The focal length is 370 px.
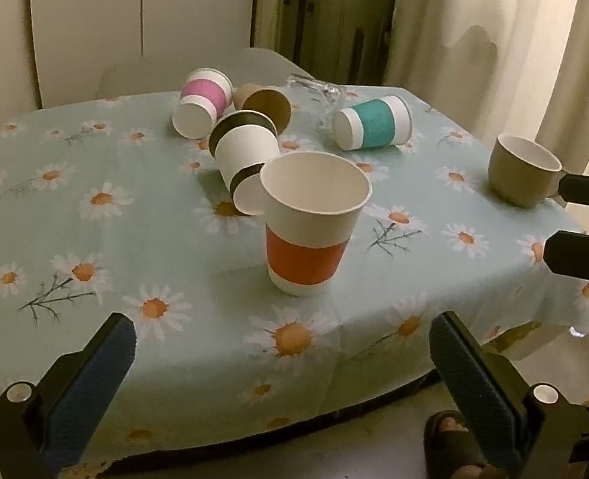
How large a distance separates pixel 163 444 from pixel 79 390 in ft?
0.836

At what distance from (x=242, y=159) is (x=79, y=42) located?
4.788ft

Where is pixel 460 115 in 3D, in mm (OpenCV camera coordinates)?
(558, -405, 1096)

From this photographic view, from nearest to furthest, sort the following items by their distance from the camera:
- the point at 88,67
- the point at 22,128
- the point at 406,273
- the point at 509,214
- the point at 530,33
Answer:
the point at 406,273 < the point at 509,214 < the point at 22,128 < the point at 530,33 < the point at 88,67

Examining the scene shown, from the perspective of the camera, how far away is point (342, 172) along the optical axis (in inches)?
10.33

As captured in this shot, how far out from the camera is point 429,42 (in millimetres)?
1038

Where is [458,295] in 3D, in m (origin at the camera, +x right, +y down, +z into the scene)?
(0.148, 0.052, 0.309)

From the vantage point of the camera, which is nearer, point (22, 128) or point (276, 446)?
point (22, 128)

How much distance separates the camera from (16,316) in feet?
0.729

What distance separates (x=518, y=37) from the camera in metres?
0.792

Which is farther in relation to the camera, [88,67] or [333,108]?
[88,67]

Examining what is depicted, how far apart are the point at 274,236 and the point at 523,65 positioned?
994 mm

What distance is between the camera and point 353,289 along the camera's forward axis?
0.959ft

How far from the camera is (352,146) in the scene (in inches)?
17.72

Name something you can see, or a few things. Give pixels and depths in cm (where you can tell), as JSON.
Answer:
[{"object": "beige mug", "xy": [522, 170], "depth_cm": 38.2}, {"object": "daisy-print cloth", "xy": [74, 233], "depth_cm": 29.8}, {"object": "brown cup", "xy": [265, 104]}, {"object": "black-banded cup", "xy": [244, 161], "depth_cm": 32.4}, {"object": "teal-banded cup", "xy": [373, 122], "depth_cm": 44.1}, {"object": "clear glass", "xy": [319, 92]}]

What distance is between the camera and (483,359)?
0.083m

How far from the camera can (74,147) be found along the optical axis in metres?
0.413

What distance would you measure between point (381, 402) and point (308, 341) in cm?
46.0
